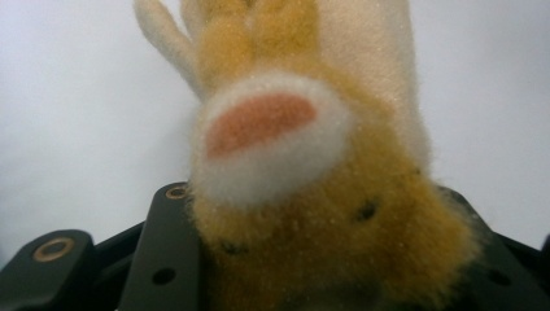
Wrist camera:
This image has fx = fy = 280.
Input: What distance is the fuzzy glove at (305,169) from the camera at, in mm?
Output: About 56 mm.
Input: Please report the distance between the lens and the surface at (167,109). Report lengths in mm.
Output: That's 176 mm.
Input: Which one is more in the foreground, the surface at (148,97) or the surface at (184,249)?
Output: The surface at (184,249) is closer to the camera.
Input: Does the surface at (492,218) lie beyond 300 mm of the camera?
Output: No
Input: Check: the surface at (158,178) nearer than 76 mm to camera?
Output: No
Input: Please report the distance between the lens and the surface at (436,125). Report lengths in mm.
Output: I'd estimate 171 mm.
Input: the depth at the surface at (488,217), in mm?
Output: 157 mm from the camera.
